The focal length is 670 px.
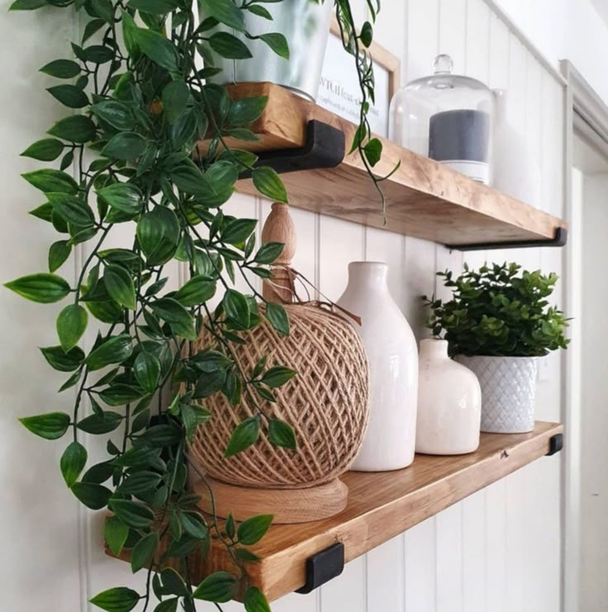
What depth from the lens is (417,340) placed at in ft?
3.44

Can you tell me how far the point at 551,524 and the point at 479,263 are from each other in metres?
0.74

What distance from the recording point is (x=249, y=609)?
1.45 feet

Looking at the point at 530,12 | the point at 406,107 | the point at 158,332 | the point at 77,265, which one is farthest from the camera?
the point at 530,12

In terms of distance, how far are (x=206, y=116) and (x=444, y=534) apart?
893 millimetres

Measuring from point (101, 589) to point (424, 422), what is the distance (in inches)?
17.4

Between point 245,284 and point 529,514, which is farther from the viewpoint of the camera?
point 529,514

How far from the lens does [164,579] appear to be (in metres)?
0.45

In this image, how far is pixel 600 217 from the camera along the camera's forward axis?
2.45 metres

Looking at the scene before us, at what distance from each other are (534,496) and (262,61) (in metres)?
1.28

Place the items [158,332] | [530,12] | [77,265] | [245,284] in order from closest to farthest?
1. [158,332]
2. [77,265]
3. [245,284]
4. [530,12]

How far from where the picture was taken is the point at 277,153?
1.73 ft

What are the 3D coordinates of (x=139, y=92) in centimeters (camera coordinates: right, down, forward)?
(-11, -14, 44)

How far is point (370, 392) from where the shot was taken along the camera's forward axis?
60 centimetres

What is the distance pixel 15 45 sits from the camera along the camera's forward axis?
51 cm

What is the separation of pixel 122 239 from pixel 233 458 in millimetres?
213

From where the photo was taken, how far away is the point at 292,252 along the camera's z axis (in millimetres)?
601

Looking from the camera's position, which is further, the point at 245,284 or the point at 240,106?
the point at 245,284

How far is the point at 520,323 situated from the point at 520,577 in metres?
0.71

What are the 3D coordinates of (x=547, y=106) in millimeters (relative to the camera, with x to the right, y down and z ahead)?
(583, -479, 1608)

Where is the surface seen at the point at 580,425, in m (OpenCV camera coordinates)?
(0.99, 0.43, 2.41)

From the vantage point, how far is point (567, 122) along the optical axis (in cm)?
171

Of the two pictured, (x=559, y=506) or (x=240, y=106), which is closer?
(x=240, y=106)
